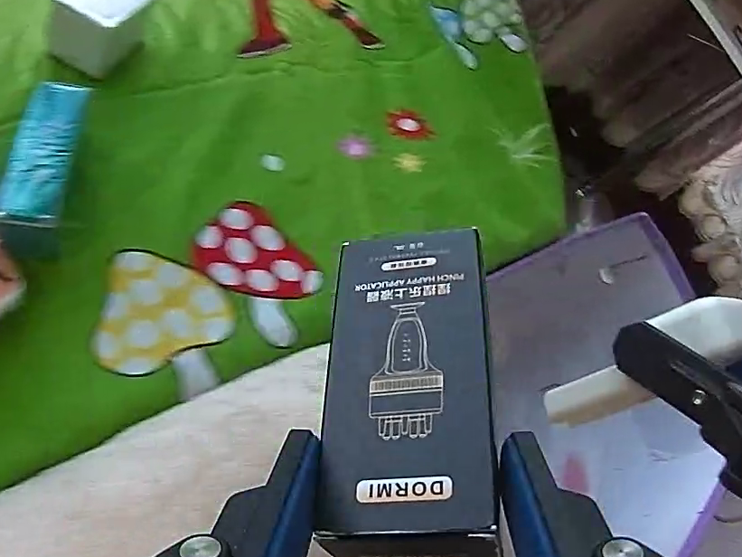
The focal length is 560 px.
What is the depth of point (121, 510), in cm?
14.6
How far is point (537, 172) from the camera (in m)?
0.40
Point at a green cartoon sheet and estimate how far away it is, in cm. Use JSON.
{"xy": [334, 75], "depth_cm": 33.0}
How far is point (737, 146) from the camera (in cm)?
144.8
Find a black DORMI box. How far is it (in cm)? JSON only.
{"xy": [409, 467], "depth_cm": 11.1}
